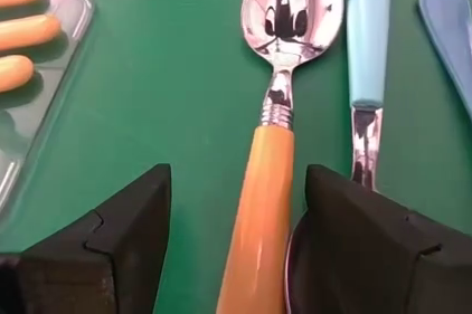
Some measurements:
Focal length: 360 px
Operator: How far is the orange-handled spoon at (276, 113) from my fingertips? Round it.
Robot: approx 3 cm
